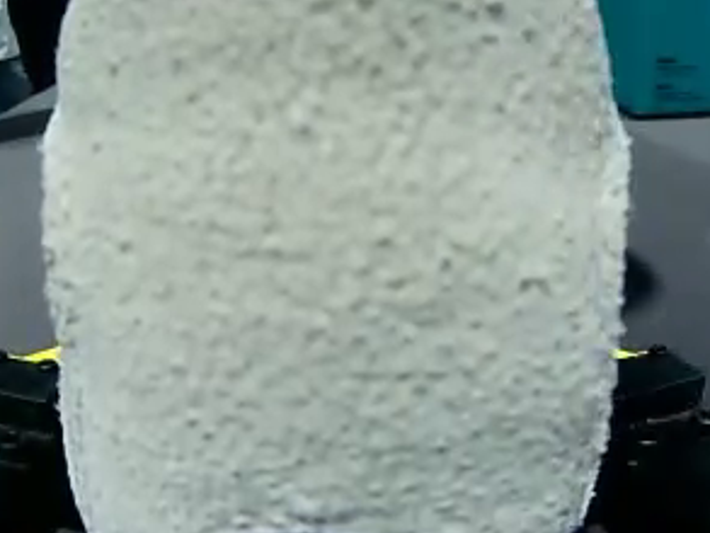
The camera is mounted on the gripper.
pixel (x=655, y=192) z distance from camera - 25 cm.
pixel (x=386, y=420) distance from lens - 5 cm.
pixel (x=98, y=197) vs pixel (x=657, y=3) nearer - Pixel (x=98, y=197).
camera depth of pixel (x=643, y=30) - 33 cm.
pixel (x=655, y=333) camera depth - 16 cm.
depth of pixel (x=580, y=20) - 5 cm.
